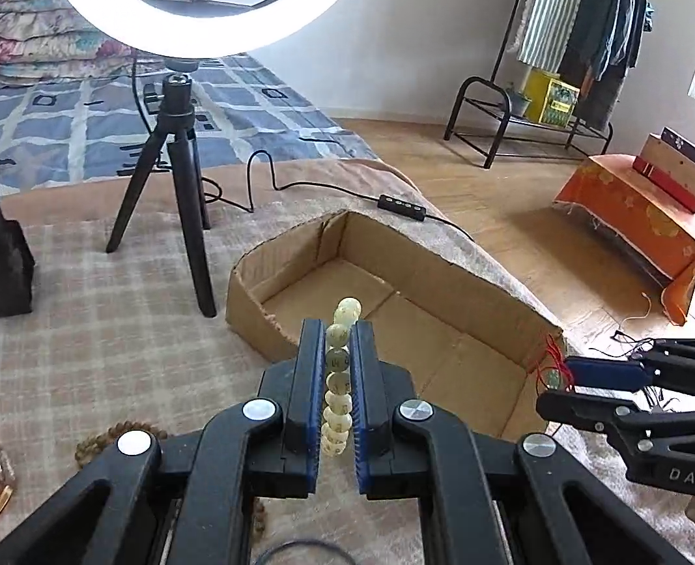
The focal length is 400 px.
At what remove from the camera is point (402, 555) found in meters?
0.221

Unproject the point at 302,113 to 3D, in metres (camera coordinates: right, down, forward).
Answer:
(-0.103, -0.387, 0.860)

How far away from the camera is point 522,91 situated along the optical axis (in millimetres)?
1878

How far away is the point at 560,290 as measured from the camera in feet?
3.727

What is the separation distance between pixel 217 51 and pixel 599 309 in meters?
1.273

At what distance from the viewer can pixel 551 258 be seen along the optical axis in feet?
4.193

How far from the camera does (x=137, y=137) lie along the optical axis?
595mm

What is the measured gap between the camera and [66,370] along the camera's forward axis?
25.2 centimetres

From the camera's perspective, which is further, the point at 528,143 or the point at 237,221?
the point at 528,143

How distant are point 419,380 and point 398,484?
0.271m

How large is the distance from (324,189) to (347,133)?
1.000 ft

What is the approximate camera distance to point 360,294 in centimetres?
40.0

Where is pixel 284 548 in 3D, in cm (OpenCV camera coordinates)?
(-3.7, 16.9, 21.0)

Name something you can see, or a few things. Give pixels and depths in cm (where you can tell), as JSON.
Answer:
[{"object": "cream bead bracelet", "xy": [341, 379]}, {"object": "open cardboard box", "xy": [468, 280], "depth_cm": 37.3}, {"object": "tripod", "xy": [177, 184], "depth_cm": 30.1}]

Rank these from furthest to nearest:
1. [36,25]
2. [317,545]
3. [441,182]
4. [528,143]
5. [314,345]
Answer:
[528,143]
[441,182]
[36,25]
[317,545]
[314,345]

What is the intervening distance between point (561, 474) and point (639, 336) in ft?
4.388

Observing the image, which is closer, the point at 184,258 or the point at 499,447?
the point at 499,447

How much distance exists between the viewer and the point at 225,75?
39.08 inches
